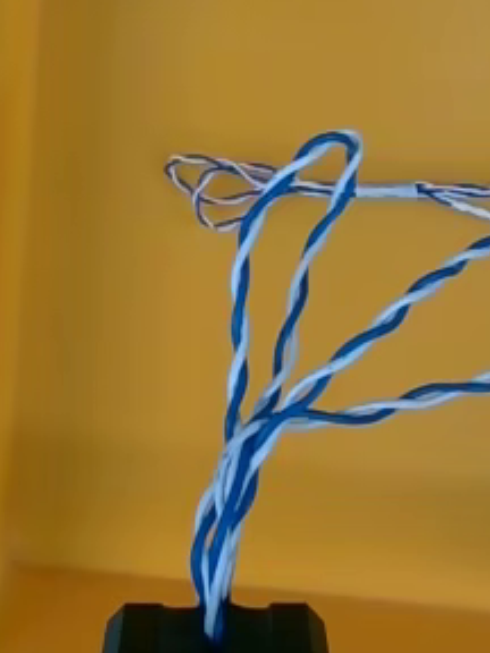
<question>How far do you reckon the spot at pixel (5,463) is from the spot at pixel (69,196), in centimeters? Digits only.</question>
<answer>10</answer>
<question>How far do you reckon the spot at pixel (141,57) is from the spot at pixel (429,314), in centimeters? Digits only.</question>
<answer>12</answer>
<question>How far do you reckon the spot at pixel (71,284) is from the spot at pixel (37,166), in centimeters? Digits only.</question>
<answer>4</answer>
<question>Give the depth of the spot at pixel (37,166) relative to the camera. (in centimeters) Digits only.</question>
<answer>28</answer>
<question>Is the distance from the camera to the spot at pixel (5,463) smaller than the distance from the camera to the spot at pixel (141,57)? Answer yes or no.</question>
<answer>No</answer>
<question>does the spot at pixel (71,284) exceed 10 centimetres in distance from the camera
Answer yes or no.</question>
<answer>Yes</answer>
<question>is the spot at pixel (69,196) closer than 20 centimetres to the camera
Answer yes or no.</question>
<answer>No</answer>
